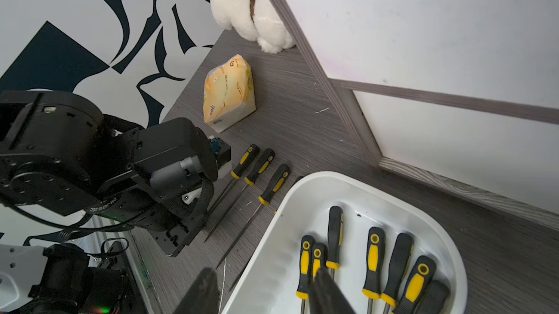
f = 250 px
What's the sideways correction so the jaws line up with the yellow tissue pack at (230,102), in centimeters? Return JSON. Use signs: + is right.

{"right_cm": -7.3}

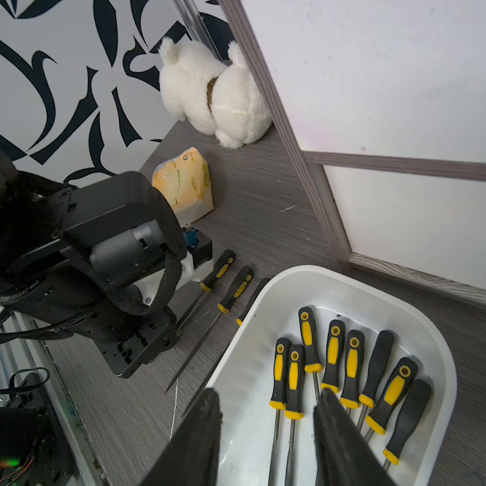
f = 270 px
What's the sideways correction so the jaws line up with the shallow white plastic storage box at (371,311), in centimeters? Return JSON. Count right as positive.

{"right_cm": 8.7}

